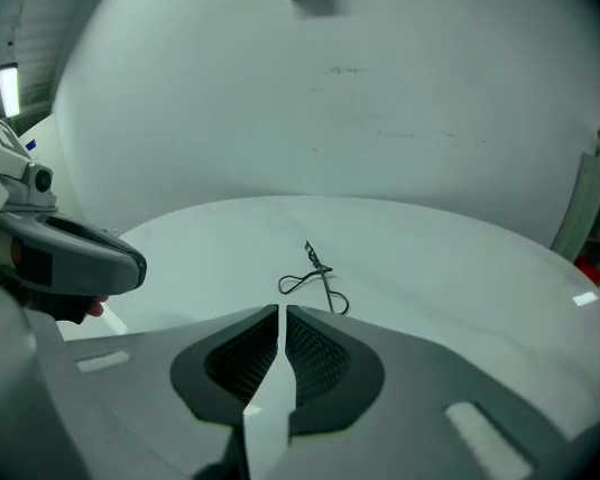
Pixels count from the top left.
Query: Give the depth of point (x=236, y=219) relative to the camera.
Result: 36.3 centimetres.
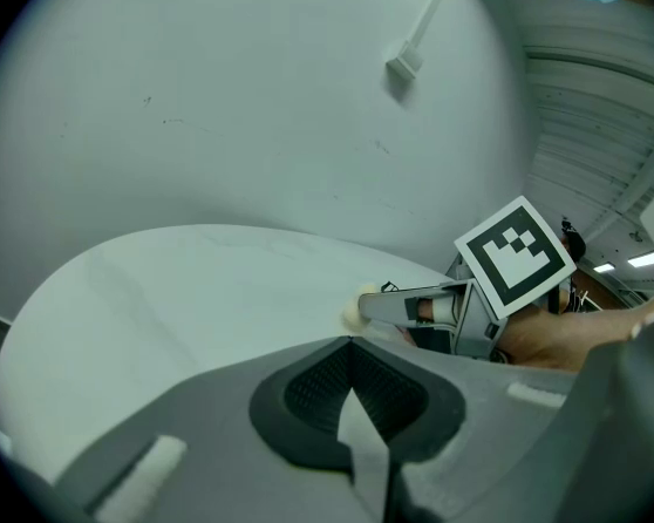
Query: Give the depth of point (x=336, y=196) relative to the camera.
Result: 47.2 centimetres.
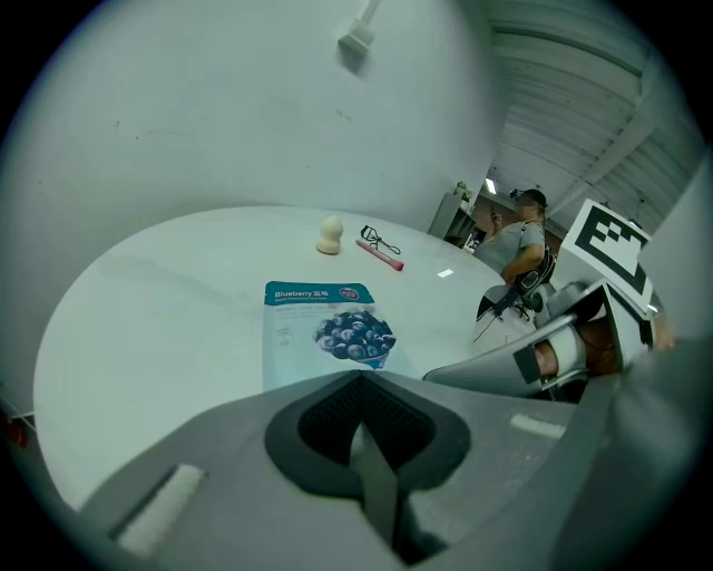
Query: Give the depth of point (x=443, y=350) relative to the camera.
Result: 16.4 centimetres.
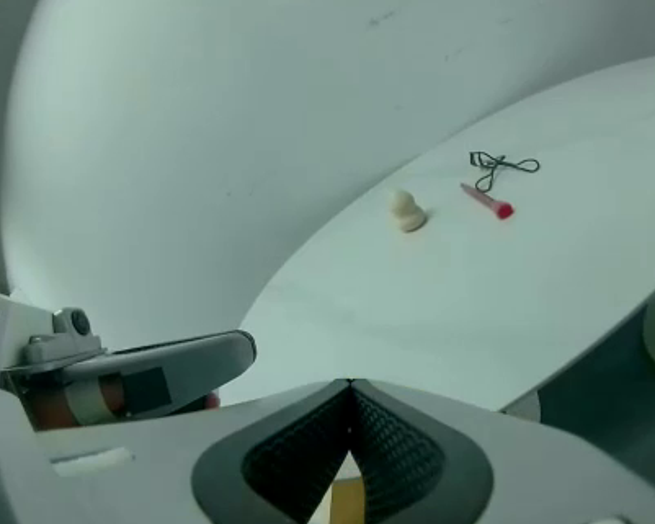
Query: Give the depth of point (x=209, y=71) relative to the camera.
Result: 49.8 centimetres.
